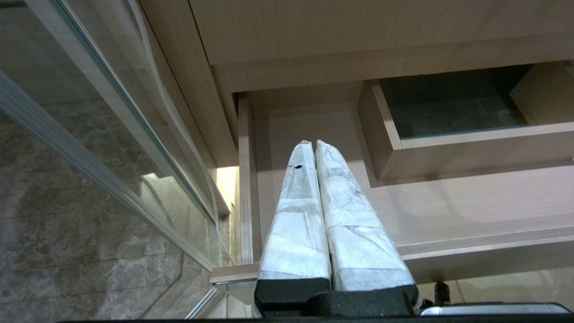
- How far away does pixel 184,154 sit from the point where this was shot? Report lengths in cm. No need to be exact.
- It's about 57 cm away.
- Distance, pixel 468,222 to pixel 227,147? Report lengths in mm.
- I'd say 519 mm.
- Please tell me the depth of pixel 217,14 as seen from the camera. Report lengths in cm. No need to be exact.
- I'd estimate 40 cm.
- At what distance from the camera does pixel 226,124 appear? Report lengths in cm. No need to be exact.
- I'd estimate 59 cm.
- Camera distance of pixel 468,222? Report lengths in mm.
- Roughly 577 mm.
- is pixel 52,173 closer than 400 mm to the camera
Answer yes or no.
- No.
